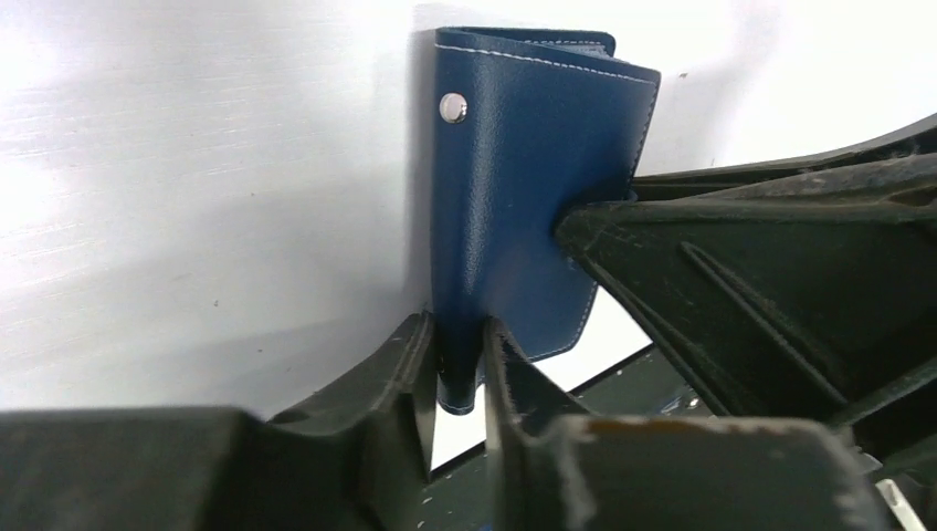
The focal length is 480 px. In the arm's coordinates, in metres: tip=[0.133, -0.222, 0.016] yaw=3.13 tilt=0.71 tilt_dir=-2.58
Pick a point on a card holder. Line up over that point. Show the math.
Card holder: at (545, 104)
Where the gripper would land: (440, 307)
Error right in the picture: about 0.021 m
Error up in the picture: about 0.065 m
Picture right, in the arm's axes = (cos(yaw), sin(yaw)) = (cos(3.13), sin(3.13)) = (-1.000, 0.012)
Picture up, in the arm's axes = (-sin(yaw), cos(yaw)) = (-0.012, -1.000)
Move = error right * picture right + error up * picture up = 0.021 * (-1.000, 0.012) + 0.065 * (-0.012, -1.000) = (-0.022, -0.065) m
Goal = tip + move = (0.133, -0.222) + (-0.022, -0.065) = (0.111, -0.287) m
Distance to move = sqrt((-0.022)^2 + (-0.065)^2) = 0.069 m
Already lined up (within 0.02 m)? 0.069 >= 0.02, so no
